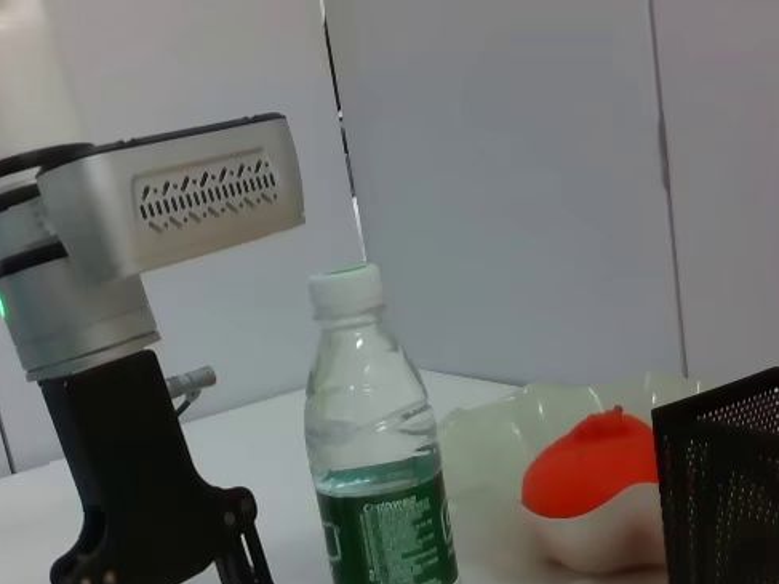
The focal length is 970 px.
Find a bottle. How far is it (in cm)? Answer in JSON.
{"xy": [371, 424], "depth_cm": 41.5}
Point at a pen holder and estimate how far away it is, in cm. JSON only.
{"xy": [738, 444], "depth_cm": 33.9}
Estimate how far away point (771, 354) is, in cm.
63.8
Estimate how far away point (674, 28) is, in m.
0.636
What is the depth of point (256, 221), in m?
0.348
